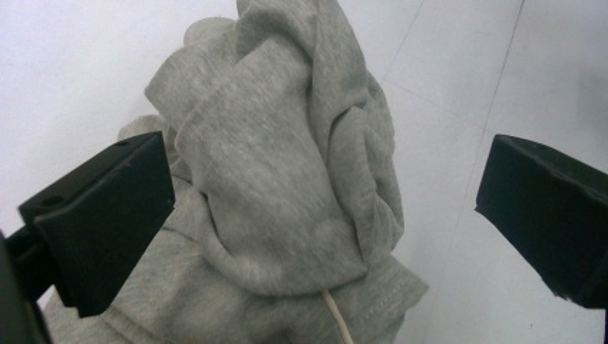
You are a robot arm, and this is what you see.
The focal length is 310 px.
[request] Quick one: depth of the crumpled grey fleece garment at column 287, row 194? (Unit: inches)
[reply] Depth: 4.1 inches.
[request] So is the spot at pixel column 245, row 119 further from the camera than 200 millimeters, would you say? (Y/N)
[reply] N
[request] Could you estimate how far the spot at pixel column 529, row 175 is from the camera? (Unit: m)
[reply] About 0.073 meters.
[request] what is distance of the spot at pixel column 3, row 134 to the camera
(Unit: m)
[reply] The depth is 0.203 meters.
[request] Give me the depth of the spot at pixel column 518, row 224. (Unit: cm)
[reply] 7.7 centimeters, roughly.
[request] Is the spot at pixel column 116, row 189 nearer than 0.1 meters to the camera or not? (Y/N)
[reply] Y
